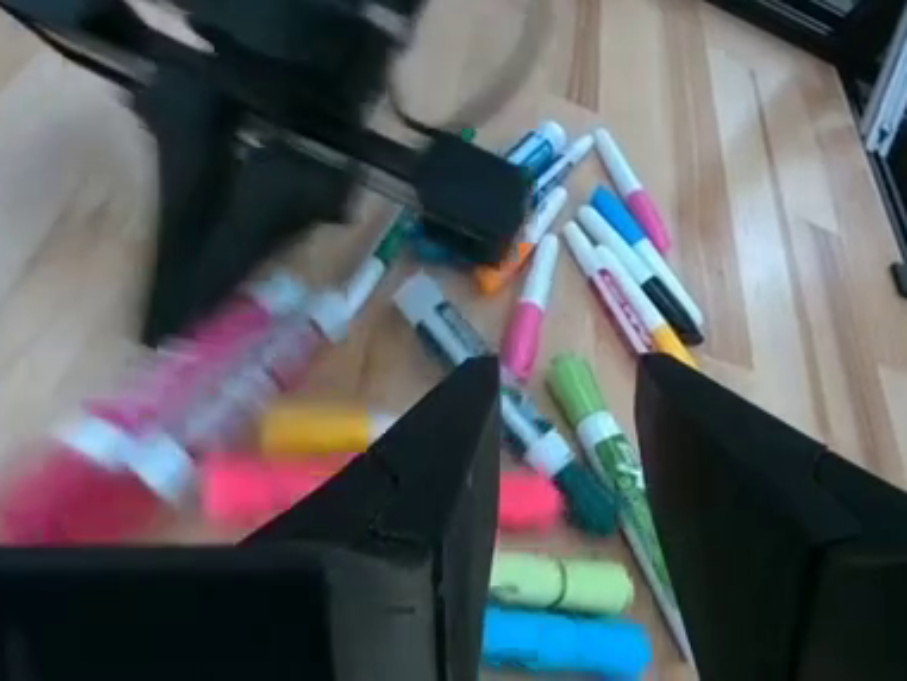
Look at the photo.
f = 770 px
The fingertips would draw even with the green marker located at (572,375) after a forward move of 18.3 centimeters.
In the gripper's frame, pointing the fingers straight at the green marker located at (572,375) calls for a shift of 1.7 centimeters to the right and 9.6 centimeters down.
